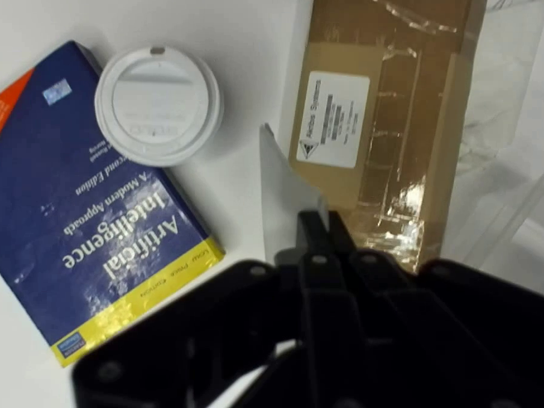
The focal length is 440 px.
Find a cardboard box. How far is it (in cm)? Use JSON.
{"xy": [398, 21], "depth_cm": 36.0}
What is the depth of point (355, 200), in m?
0.380
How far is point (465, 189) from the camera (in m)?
0.422
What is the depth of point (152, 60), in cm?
30.7
